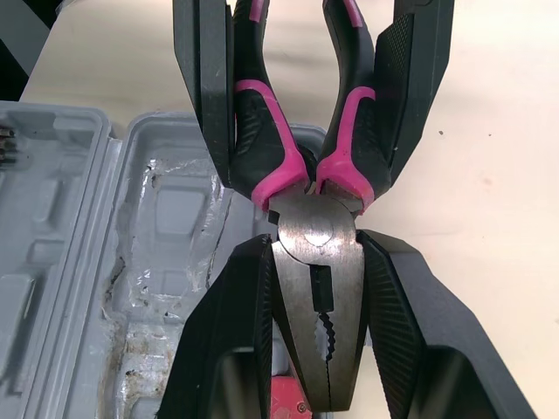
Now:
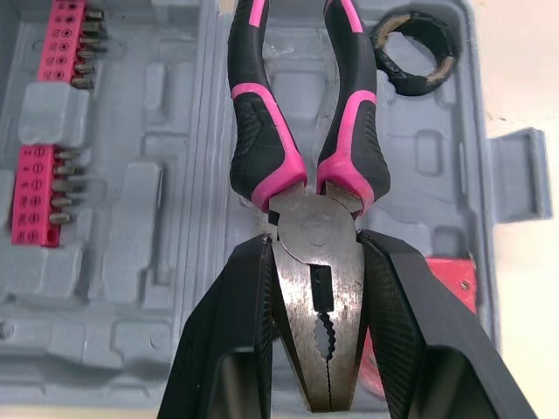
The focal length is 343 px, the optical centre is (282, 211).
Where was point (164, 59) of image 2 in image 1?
[63, 173]
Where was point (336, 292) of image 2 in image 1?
moved
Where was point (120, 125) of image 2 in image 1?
[11, 232]
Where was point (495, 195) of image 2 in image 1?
hidden
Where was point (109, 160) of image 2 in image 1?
out of view
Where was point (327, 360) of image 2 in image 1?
moved
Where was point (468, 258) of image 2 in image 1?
hidden
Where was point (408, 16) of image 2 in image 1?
hidden
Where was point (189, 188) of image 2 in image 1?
[59, 297]
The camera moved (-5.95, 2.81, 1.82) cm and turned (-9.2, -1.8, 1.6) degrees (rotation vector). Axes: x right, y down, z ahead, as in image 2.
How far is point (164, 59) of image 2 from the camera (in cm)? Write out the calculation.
Same point in image 1: (63, 173)
Lens distortion: small
Corrected for the turn = (63, 173) rotated by (9.2, 1.8, -1.6) degrees = (70, 123)
Disparity in x = 70 - 164 = -94 px
Pixels from centre = 70 - 282 = -212 px
Depth = (focal length × move right - pixels from centre × move ahead) / disparity = (343 × (-5.95) - (-212) × 1.82) / (-94) = (-2040.85 - (-385.84)) / (-94) = -1655.01 / (-94) = 17.6 cm
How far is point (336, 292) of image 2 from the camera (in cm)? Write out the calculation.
Same point in image 1: it moved, so can't triangulate
Depth by eye ≈ 8.3 cm
